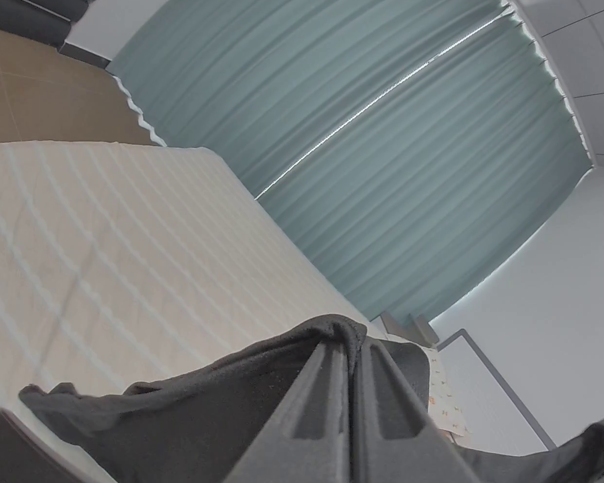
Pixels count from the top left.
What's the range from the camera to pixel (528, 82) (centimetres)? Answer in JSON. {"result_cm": 122.5}
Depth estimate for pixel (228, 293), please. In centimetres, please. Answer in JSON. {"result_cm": 70.7}
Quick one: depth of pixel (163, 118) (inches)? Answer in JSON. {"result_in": 64.9}
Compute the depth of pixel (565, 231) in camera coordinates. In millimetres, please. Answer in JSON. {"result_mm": 1317}
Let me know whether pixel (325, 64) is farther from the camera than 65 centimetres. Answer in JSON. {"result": true}
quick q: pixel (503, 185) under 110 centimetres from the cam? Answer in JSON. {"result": false}
